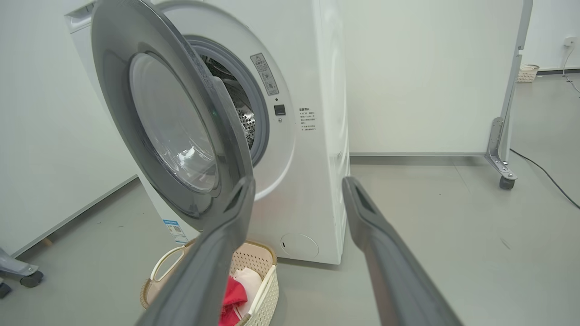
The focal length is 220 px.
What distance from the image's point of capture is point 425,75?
80.0 cm

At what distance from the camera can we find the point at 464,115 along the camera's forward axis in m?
0.825

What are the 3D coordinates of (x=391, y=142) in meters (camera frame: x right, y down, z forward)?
(0.446, -0.165, 0.963)

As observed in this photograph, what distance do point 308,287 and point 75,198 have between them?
1.131 m

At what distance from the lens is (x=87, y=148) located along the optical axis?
1032 mm

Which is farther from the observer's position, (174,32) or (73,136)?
(73,136)

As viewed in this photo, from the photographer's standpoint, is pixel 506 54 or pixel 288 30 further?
pixel 506 54

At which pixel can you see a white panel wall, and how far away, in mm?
(430, 68), 786 mm

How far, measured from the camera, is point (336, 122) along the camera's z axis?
532 mm

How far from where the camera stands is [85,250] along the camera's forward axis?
34.31 inches

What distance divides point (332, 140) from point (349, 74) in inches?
22.13

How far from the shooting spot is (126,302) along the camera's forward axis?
0.626 m

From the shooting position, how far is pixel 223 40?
1.358 feet

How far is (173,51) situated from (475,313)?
2.391 feet

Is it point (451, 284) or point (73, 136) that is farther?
point (73, 136)

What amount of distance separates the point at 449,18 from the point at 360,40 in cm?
28.8

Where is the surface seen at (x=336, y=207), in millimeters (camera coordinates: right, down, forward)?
(113, 65, 531)

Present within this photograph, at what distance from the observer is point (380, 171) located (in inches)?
40.49
